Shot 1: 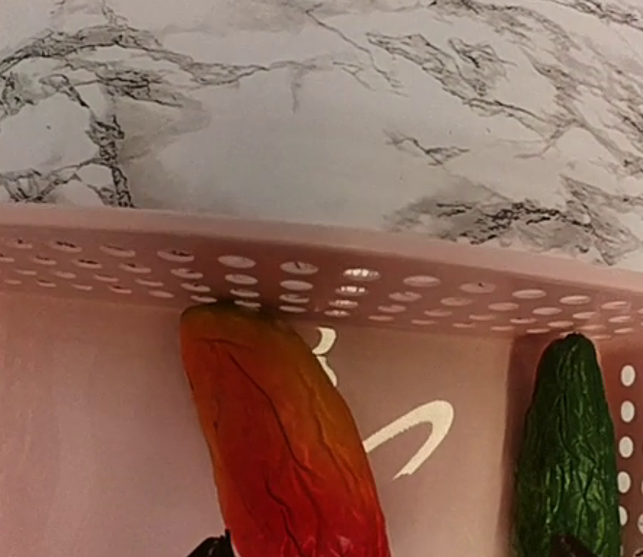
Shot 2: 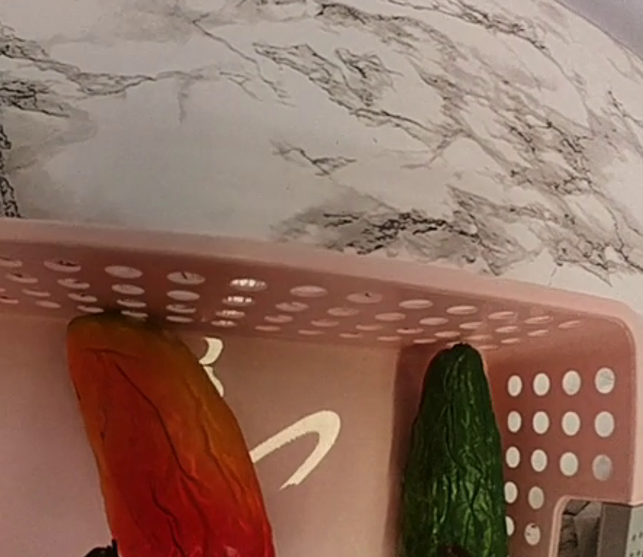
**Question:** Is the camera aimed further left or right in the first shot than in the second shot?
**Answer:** left

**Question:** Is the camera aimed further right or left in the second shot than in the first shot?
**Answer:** right

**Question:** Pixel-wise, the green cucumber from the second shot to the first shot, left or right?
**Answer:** right

